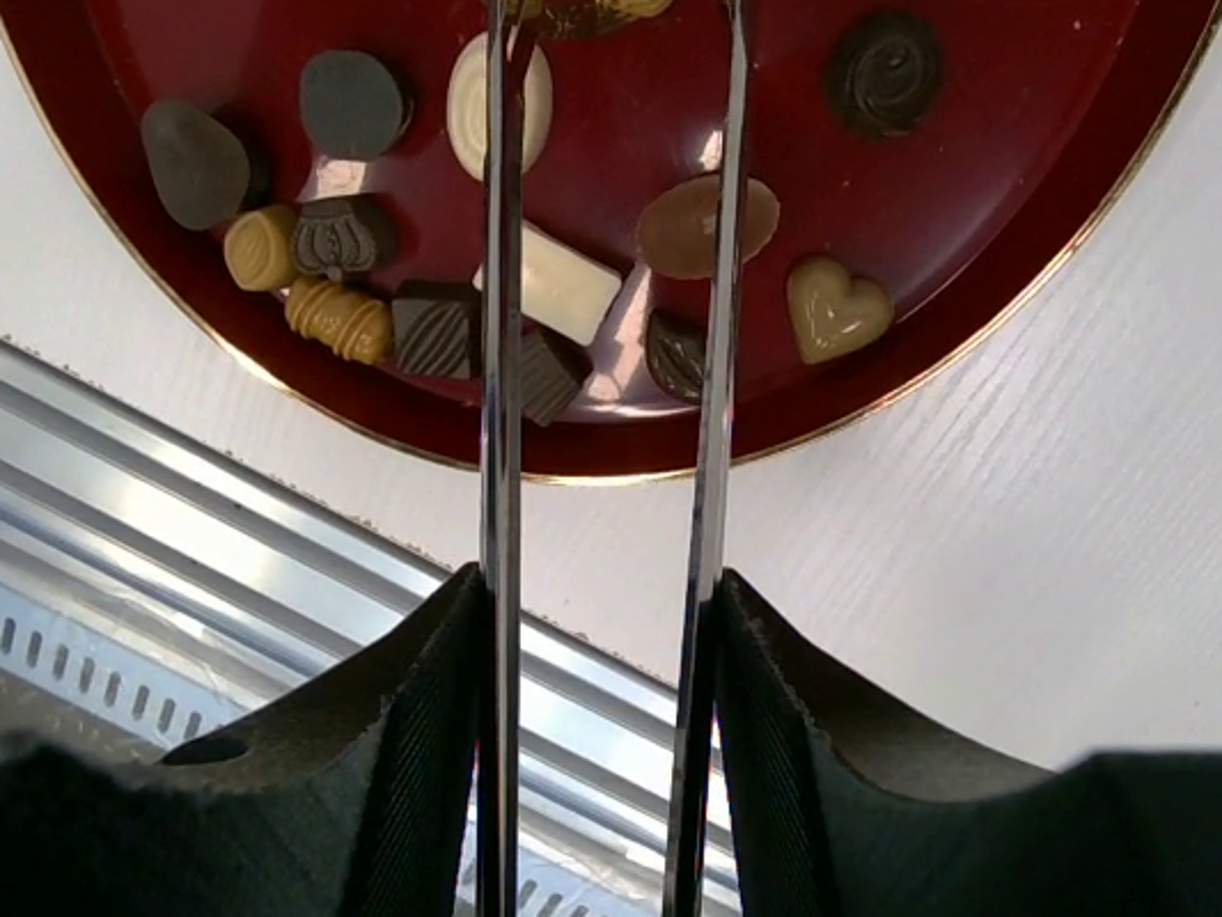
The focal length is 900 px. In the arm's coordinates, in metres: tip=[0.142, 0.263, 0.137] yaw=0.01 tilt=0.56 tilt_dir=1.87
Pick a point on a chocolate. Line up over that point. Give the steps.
Chocolate: pixel (436, 315)
Going straight down, the gripper lands at: (677, 405)
Gap right in the image ~ -0.066 m
Gap up in the image ~ 0.027 m
Image right, in the arm's axes = (cos(yaw), sin(yaw)) = (cos(0.01), sin(0.01)) = (1.000, 0.010)
Image up, in the arm's axes = (-sin(yaw), cos(yaw)) = (-0.010, 1.000)
Move = gap right * image right + gap up * image up = -0.066 * (1.000, 0.010) + 0.027 * (-0.010, 1.000) = (-0.066, 0.026) m
Target = tip + move = (0.142, 0.263) + (-0.066, 0.026) = (0.076, 0.289) m
Length of the move = sqrt((-0.066)**2 + 0.026**2) = 0.071 m
Lined up already (within 0.02 m)? 0.071 >= 0.02, so no
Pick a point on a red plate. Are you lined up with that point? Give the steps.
Red plate: pixel (1074, 35)
Going straight down, the gripper lands at: (677, 405)
Gap right in the image ~ 0.093 m
Gap up in the image ~ 0.098 m
Image right, in the arm's axes = (cos(yaw), sin(yaw)) = (cos(0.01), sin(0.01)) = (1.000, 0.010)
Image up, in the arm's axes = (-sin(yaw), cos(yaw)) = (-0.010, 1.000)
Move = gap right * image right + gap up * image up = 0.093 * (1.000, 0.010) + 0.098 * (-0.010, 1.000) = (0.092, 0.099) m
Target = tip + move = (0.142, 0.263) + (0.092, 0.099) = (0.234, 0.362) m
Length of the move = sqrt(0.092**2 + 0.099**2) = 0.135 m
Lined up (within 0.02 m)? 0.135 >= 0.02, so no
